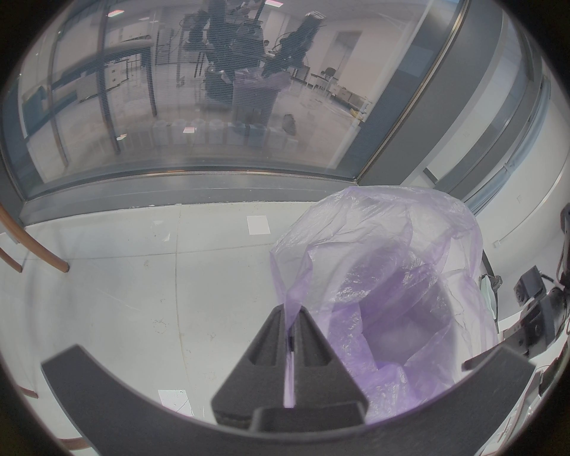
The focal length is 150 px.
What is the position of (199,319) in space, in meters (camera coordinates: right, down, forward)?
(-0.163, 0.176, 0.245)

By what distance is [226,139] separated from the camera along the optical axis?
36.0 centimetres

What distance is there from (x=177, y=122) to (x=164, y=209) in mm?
224

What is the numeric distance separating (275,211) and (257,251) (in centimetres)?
14.2

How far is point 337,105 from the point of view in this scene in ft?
1.14

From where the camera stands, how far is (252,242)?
1.258 feet

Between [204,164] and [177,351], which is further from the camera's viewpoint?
[204,164]

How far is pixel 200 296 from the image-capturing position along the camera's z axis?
0.27 m

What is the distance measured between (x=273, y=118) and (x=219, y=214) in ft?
0.96

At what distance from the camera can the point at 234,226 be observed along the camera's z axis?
393 mm

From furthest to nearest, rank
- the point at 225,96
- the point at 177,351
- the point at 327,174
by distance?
1. the point at 327,174
2. the point at 225,96
3. the point at 177,351

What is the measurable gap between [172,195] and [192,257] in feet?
0.58

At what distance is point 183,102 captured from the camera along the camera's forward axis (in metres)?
0.25

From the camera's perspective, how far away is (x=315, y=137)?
1.387 feet

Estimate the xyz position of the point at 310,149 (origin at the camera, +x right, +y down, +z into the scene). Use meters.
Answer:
(0.083, -0.249, 0.456)

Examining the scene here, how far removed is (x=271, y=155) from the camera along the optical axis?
440 mm

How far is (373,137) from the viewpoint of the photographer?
443 mm

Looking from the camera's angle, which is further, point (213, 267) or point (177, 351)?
point (213, 267)

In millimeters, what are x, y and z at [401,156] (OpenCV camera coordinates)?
(384, -233, 401)

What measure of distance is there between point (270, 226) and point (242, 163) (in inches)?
8.15

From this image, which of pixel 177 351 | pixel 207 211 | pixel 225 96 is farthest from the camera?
pixel 207 211

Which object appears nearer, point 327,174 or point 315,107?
point 315,107

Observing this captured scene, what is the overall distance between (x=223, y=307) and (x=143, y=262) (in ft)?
0.68
